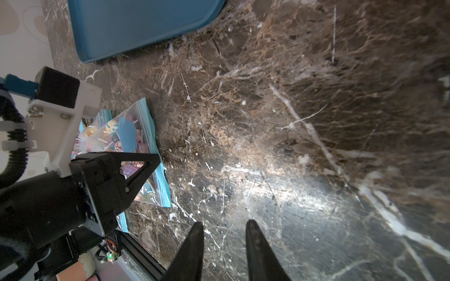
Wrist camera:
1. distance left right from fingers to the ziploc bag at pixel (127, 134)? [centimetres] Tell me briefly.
About 15.8 centimetres left, I think.
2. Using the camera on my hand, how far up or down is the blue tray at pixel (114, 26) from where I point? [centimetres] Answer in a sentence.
I'd say 12.6 centimetres up.
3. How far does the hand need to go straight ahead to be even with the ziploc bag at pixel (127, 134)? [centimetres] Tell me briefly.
Roughly 16.7 centimetres.
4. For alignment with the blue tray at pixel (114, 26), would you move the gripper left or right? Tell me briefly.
Looks like left.
